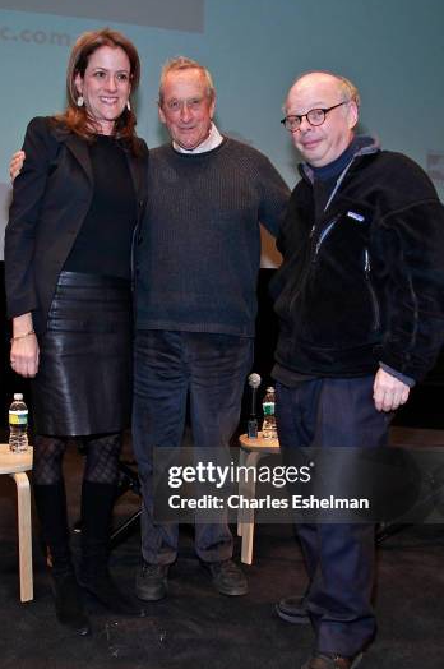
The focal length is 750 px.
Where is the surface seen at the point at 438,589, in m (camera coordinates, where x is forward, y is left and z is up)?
(2.32, -0.68, -0.80)

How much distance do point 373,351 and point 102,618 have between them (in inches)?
41.2

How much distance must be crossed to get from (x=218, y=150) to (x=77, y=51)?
0.48 m

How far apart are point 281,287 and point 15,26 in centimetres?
249

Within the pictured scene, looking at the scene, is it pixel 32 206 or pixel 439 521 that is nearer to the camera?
pixel 32 206

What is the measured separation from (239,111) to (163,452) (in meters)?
2.39

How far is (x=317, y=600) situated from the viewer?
177cm

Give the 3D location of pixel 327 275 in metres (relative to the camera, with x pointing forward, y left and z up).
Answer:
(1.70, -0.24, 0.13)

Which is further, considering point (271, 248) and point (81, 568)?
point (271, 248)

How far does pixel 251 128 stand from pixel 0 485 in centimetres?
225

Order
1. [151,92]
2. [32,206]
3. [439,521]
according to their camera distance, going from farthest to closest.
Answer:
[151,92], [439,521], [32,206]

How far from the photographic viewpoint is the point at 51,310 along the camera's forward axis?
192cm

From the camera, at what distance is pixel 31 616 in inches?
81.1

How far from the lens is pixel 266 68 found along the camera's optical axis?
4.04 m

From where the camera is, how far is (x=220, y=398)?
2.20 metres

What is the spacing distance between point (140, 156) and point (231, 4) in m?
2.19

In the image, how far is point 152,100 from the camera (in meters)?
3.86

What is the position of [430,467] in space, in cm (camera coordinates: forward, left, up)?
(288, -81, -51)

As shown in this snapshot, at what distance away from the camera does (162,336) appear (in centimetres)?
216

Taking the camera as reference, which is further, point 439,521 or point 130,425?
point 439,521

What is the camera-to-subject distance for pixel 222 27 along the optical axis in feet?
12.9

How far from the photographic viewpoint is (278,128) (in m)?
4.09

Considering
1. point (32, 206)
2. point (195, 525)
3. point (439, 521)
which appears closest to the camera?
point (32, 206)
